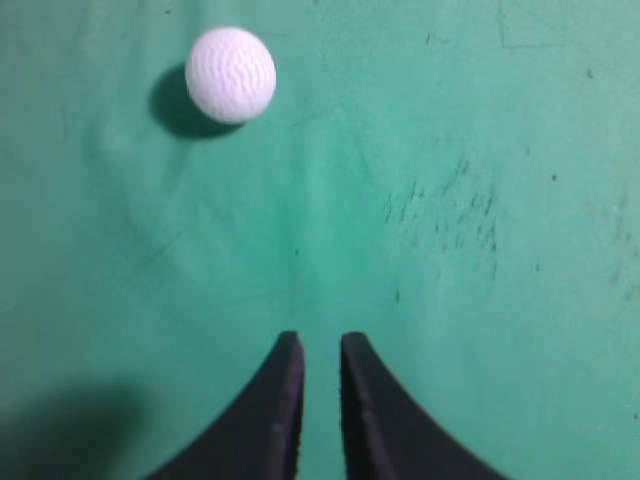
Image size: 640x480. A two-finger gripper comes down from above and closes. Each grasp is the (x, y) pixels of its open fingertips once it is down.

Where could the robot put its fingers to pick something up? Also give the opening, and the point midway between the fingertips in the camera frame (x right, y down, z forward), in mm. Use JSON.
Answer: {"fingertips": [[181, 120], [293, 59]], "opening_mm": 61, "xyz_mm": [-40, -63, 233]}

